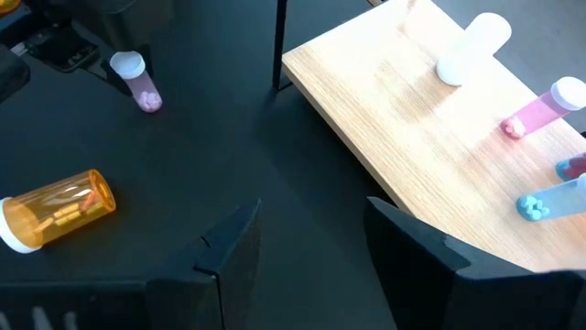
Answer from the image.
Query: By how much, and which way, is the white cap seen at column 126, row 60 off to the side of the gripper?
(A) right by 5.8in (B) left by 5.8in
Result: B
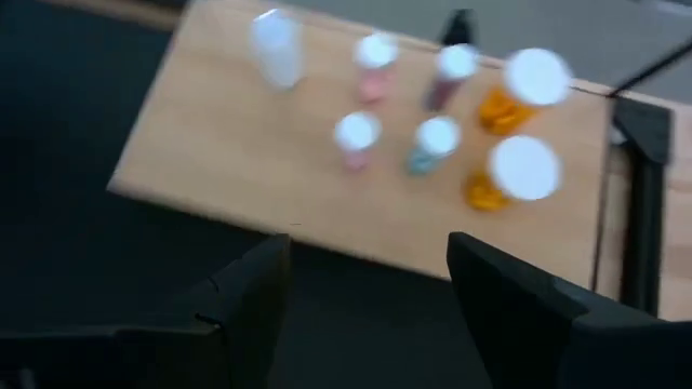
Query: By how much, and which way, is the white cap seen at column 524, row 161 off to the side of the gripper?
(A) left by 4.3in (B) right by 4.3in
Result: B
